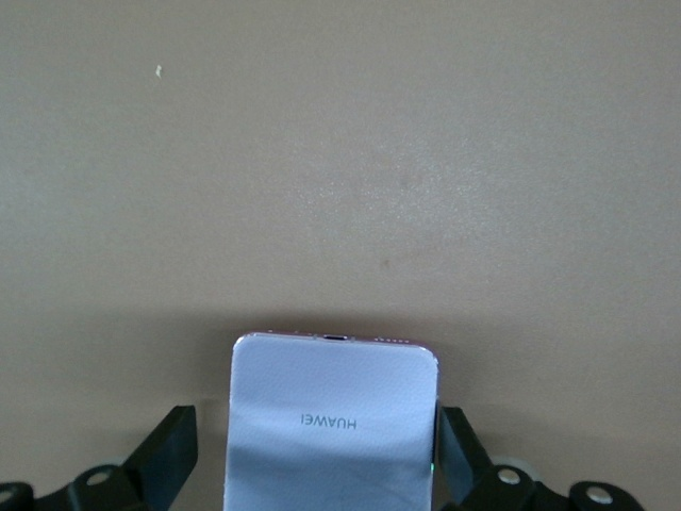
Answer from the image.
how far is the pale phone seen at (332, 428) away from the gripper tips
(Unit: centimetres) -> 2 centimeters.
